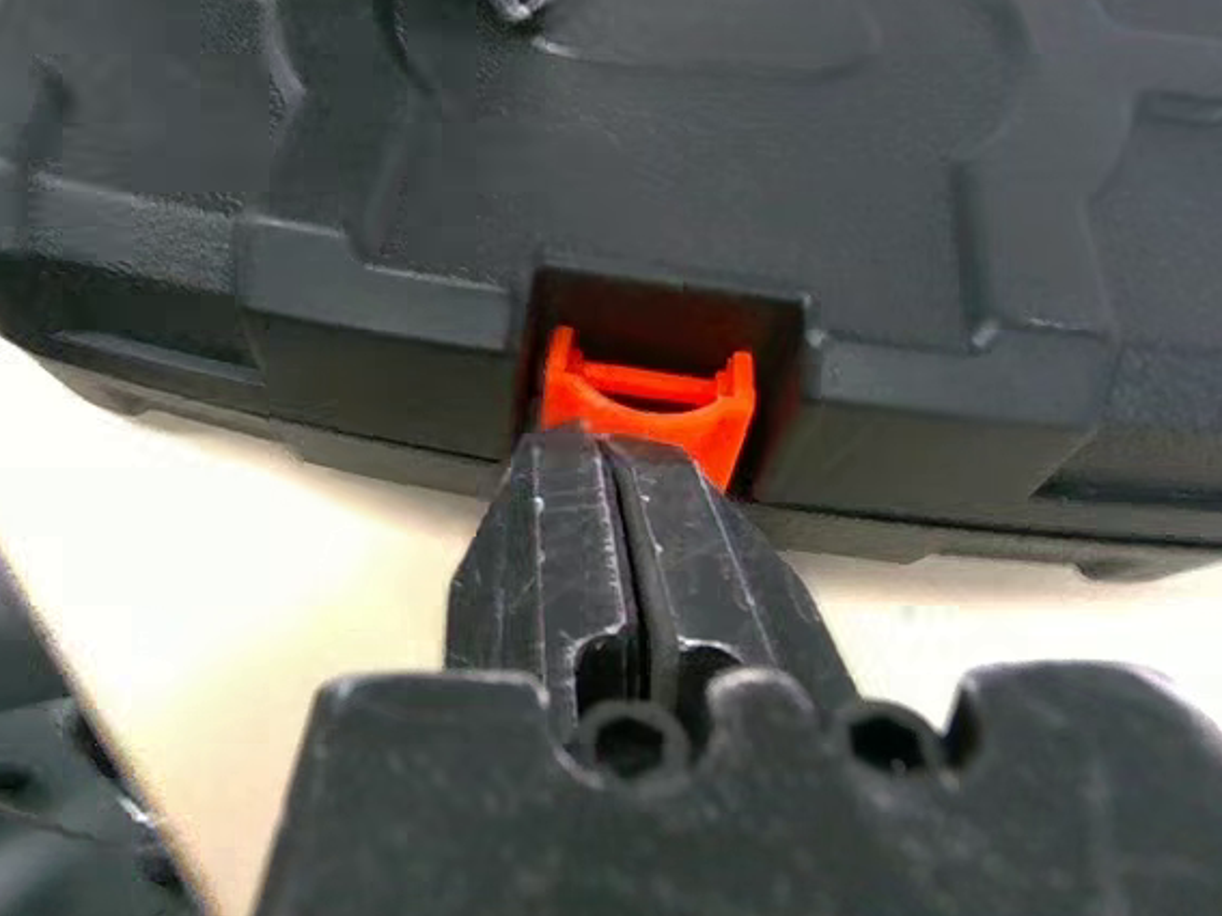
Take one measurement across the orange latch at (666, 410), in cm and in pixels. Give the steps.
True size: about 2.4 cm
Opposite edges: (541, 394), (751, 422)
Apparent size = sqrt((751 - 541)^2 + (422 - 394)^2) = 212 px
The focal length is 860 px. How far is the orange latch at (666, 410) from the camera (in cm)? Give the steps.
Distance from the camera = focal length * true size / apparent size = 860 * 2.4 / 212 = 9.7 cm
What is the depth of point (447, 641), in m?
0.066
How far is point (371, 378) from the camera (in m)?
0.113
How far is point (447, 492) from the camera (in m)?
0.147
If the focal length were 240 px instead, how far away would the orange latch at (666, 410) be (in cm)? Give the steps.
Distance from the camera = focal length * true size / apparent size = 240 * 2.4 / 212 = 2.7 cm
